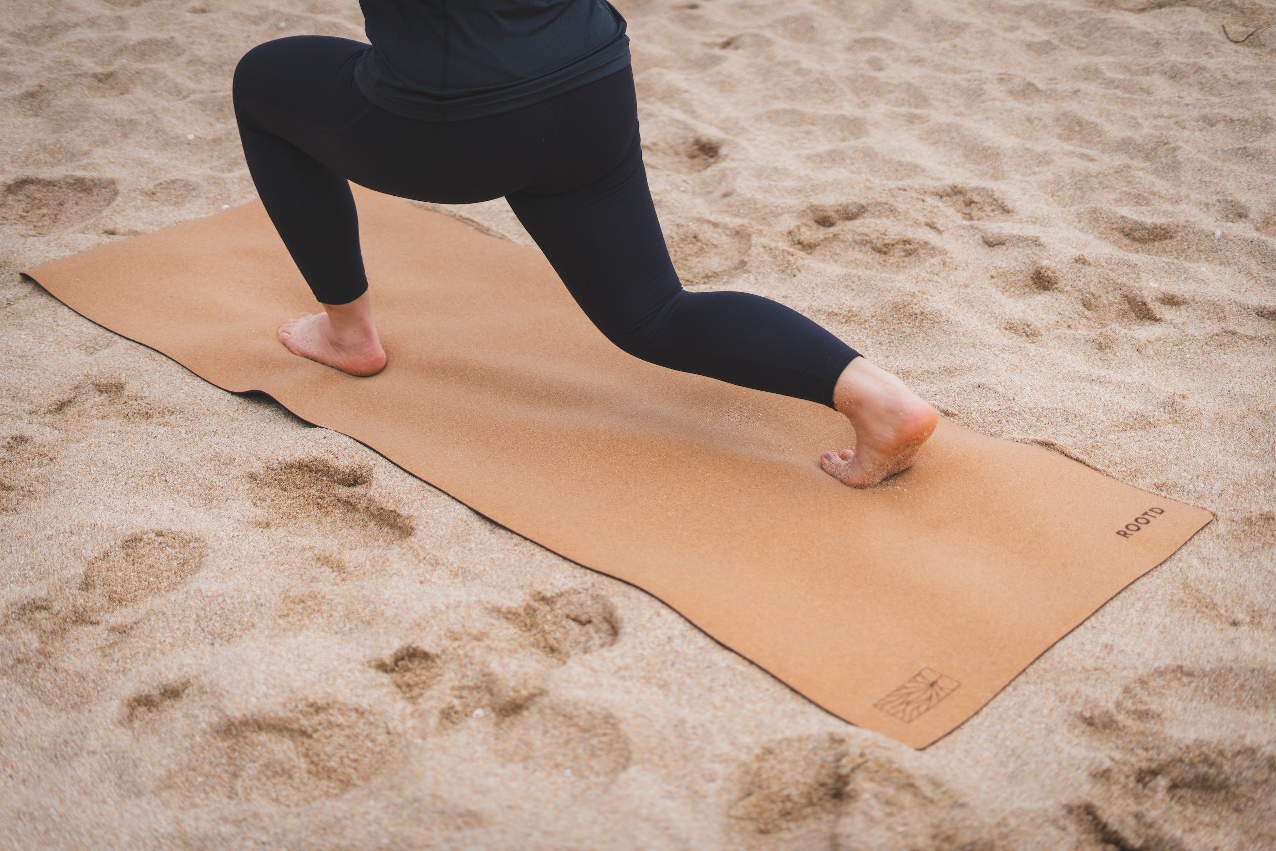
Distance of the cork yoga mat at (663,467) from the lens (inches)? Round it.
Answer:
66 in, roughly.
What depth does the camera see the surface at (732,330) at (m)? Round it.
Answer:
The depth is 1.56 m.
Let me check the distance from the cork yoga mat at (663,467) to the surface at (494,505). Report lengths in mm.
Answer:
Estimated: 258 mm.
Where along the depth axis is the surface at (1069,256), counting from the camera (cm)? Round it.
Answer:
216 cm or so.
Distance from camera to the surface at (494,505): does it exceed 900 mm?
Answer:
yes
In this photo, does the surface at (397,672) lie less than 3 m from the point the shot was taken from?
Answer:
yes
